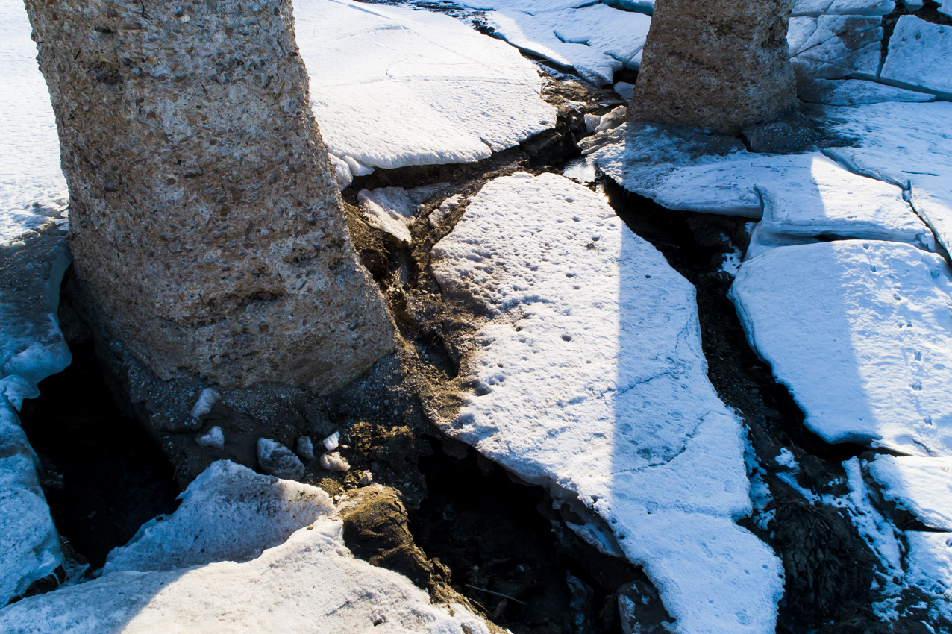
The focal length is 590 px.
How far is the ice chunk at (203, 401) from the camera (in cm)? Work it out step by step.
Opposite edges: (215, 389), (192, 417)
Actual size ≈ 10.9 cm
Size in the image = √((215 - 192)² + (417 - 389)²) = 36 px
Distance = focal length · actual size / size in the image = 590 · 10.9 / 36 = 178.6 cm
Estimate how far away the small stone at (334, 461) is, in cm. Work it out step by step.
Opposite edges: (319, 462), (350, 464)
Actual size ≈ 9.7 cm
Size in the image = √((350 - 319)² + (464 - 462)²) = 31 px
Distance = focal length · actual size / size in the image = 590 · 9.7 / 31 = 184.6 cm
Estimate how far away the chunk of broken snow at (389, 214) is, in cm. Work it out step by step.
Opposite edges: (362, 209), (415, 209)
Actual size ≈ 24.4 cm
Size in the image = 415 - 362 = 53 px
Distance = focal length · actual size / size in the image = 590 · 24.4 / 53 = 271.6 cm
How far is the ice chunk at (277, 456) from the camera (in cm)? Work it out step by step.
Opposite edges: (256, 449), (304, 473)
Actual size ≈ 16.4 cm
Size in the image = √((304 - 256)² + (473 - 449)²) = 54 px
Distance = focal length · actual size / size in the image = 590 · 16.4 / 54 = 179.2 cm
